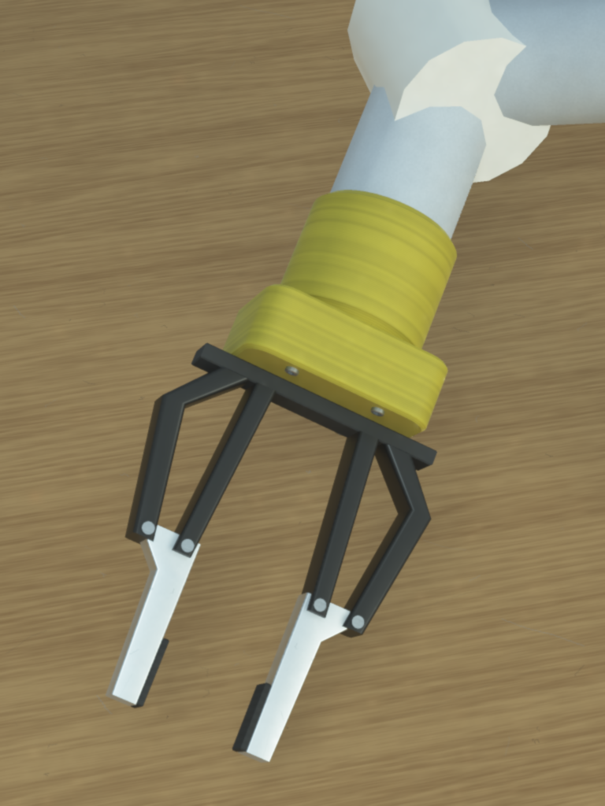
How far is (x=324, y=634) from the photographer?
2.368 feet

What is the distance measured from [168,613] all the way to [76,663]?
0.161 meters

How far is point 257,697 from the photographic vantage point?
0.713 m

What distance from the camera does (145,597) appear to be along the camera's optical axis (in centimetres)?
70.7

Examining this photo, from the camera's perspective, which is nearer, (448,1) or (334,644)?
(448,1)

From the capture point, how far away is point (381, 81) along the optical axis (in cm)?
76.6

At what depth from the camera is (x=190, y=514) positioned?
714mm

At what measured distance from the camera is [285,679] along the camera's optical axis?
715 mm

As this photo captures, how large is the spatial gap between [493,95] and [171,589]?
8.51 inches

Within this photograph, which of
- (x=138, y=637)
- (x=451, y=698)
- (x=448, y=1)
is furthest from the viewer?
(x=451, y=698)

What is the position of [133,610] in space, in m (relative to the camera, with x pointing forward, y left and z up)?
(0.879, 0.072, -0.088)

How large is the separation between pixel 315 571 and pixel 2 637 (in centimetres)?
19.4

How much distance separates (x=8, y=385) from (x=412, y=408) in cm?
32.4

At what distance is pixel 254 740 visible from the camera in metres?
0.707

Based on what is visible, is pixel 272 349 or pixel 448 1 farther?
pixel 448 1

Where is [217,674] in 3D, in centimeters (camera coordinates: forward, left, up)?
(85.2, 3.5, -11.2)

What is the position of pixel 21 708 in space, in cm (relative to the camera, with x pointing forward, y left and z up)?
(83.7, 11.4, -12.4)

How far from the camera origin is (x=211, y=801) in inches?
31.55

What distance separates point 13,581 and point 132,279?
0.723 ft

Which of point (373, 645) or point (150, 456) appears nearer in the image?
point (150, 456)

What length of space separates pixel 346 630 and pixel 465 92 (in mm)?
200

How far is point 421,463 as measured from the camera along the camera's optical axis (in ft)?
2.448

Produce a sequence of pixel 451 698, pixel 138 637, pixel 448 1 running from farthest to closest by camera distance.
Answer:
1. pixel 451 698
2. pixel 448 1
3. pixel 138 637
